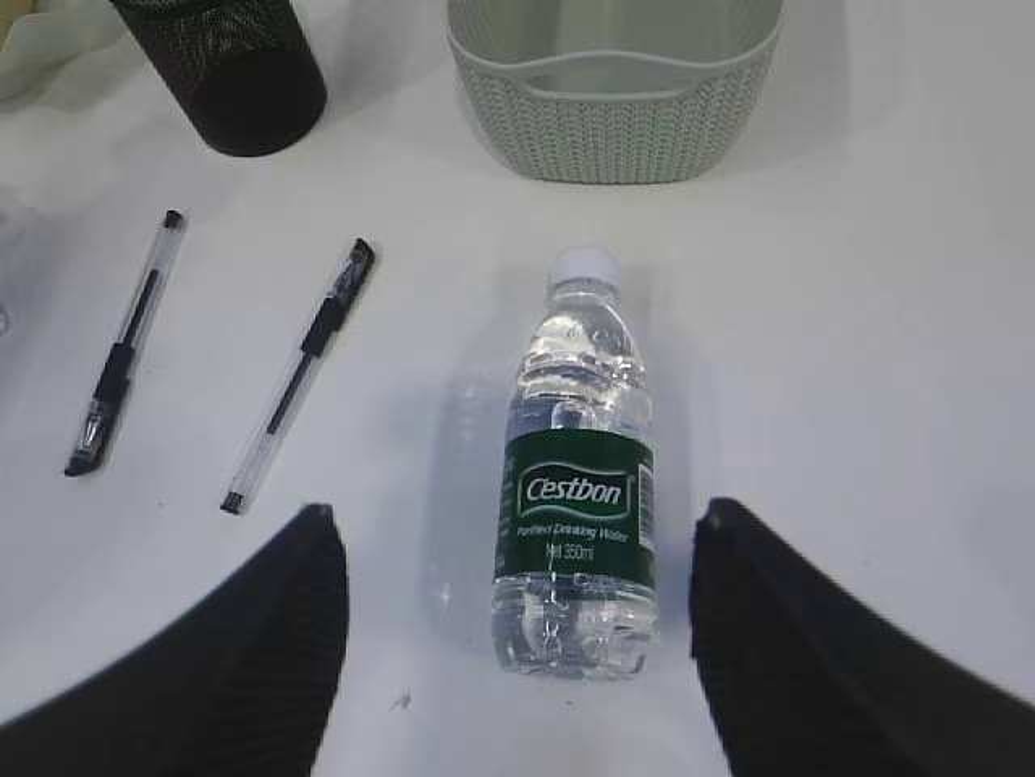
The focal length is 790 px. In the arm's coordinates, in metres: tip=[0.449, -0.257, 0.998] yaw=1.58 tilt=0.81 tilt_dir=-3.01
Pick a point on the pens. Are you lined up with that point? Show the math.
Pens: pixel (122, 347)
Going straight down, the gripper lands at: (567, 606)
Gap right in the picture ≈ -0.220 m
Gap up in the picture ≈ 0.134 m
Picture right, in the arm's axes = (cos(yaw), sin(yaw)) = (cos(1.58), sin(1.58)) = (-0.009, 1.000)
Picture up, in the arm's axes = (-sin(yaw), cos(yaw)) = (-1.000, -0.009)
Move = gap right * picture right + gap up * picture up = -0.220 * (-0.009, 1.000) + 0.134 * (-1.000, -0.009) = (-0.132, -0.221) m
Goal = tip + move = (0.449, -0.257) + (-0.132, -0.221) = (0.317, -0.478) m
Distance to move = sqrt((-0.132)^2 + (-0.221)^2) = 0.257 m
Lined up (within 0.02 m)? 0.257 >= 0.02, so no
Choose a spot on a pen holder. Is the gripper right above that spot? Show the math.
Pen holder: pixel (228, 67)
Going straight down, the gripper lands at: (567, 606)
Gap right in the picture ≈ -0.163 m
Gap up in the picture ≈ 0.269 m
Picture right, in the arm's axes = (cos(yaw), sin(yaw)) = (cos(1.58), sin(1.58)) = (-0.009, 1.000)
Picture up, in the arm's axes = (-sin(yaw), cos(yaw)) = (-1.000, -0.009)
Move = gap right * picture right + gap up * picture up = -0.163 * (-0.009, 1.000) + 0.269 * (-1.000, -0.009) = (-0.268, -0.165) m
Goal = tip + move = (0.449, -0.257) + (-0.268, -0.165) = (0.181, -0.422) m
Distance to move = sqrt((-0.268)^2 + (-0.165)^2) = 0.315 m
Lined up (within 0.02 m)? 0.315 >= 0.02, so no
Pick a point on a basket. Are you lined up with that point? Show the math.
Basket: pixel (615, 97)
Going straight down, the gripper lands at: (567, 606)
Gap right in the picture ≈ 0.029 m
Gap up in the picture ≈ 0.209 m
Picture right, in the arm's axes = (cos(yaw), sin(yaw)) = (cos(1.58), sin(1.58)) = (-0.009, 1.000)
Picture up, in the arm's axes = (-sin(yaw), cos(yaw)) = (-1.000, -0.009)
Move = gap right * picture right + gap up * picture up = 0.029 * (-0.009, 1.000) + 0.209 * (-1.000, -0.009) = (-0.209, 0.027) m
Goal = tip + move = (0.449, -0.257) + (-0.209, 0.027) = (0.240, -0.230) m
Distance to move = sqrt((-0.209)^2 + 0.027^2) = 0.211 m
Lined up (within 0.02 m)? 0.211 >= 0.02, so no
